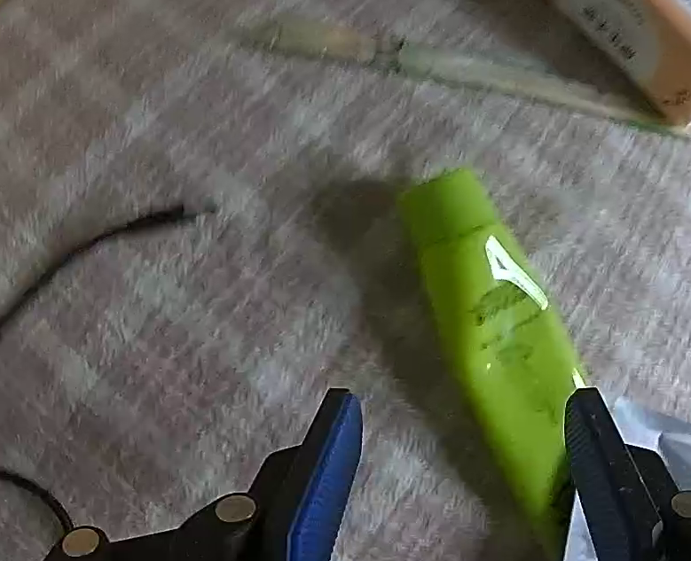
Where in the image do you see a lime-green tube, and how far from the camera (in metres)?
(495, 318), 0.146 metres

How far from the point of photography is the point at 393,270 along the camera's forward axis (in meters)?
0.16

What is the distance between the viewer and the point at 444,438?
0.15 meters

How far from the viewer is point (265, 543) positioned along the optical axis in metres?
0.07

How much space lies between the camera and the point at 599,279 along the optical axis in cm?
17.4

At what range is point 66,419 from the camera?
140 millimetres

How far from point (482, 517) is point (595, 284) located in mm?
87

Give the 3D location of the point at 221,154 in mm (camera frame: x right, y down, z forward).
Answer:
(-40, -38, 164)

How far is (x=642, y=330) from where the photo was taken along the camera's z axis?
0.17 metres

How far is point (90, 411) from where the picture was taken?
0.466 feet

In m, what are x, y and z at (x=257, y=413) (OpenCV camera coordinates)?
(-0.025, 0.037, 0.149)

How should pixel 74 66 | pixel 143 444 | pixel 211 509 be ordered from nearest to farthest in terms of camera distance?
pixel 211 509 → pixel 143 444 → pixel 74 66

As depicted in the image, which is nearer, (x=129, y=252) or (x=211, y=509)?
(x=211, y=509)

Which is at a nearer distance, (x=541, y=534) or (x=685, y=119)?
(x=541, y=534)

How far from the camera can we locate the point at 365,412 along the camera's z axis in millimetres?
153

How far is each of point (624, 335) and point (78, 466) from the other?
0.592ft

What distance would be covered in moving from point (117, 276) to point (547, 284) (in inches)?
5.32

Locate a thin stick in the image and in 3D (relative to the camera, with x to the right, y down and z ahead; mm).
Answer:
[474,71], at (44, -76, 183)

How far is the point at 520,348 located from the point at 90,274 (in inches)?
4.96
